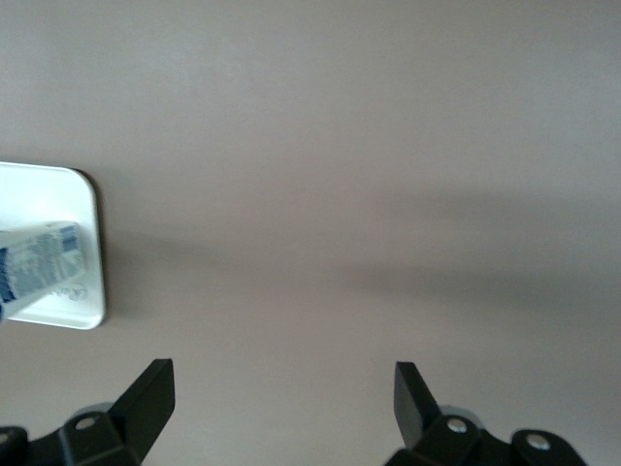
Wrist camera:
What's the distance from my viewpoint to the milk @ (39, 263) (cm)? Answer in JSON.
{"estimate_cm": 43.6}
Would you say the milk @ (39, 263) is left or right of the gripper? Answer in JSON.
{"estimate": "left"}
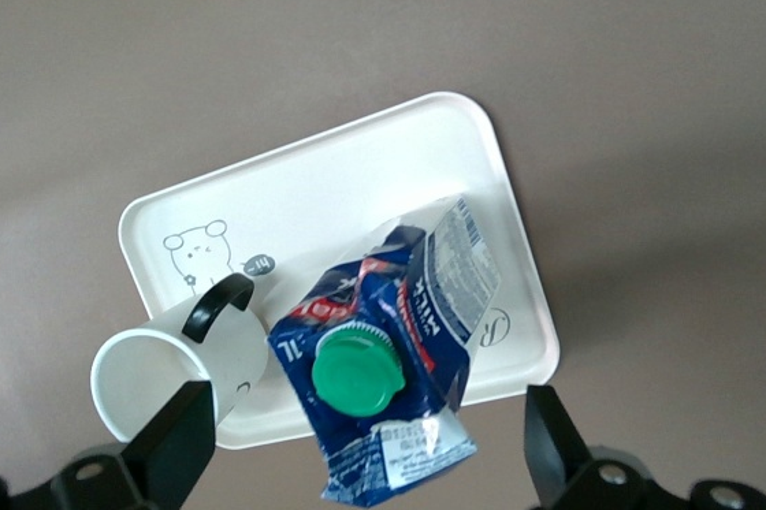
What's the distance from my viewpoint to the cup @ (175, 371) (cm)? Answer in JSON.
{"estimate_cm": 40.7}
Would you say the cup @ (175, 371) is left or right of the gripper? Answer in JSON.
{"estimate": "left"}
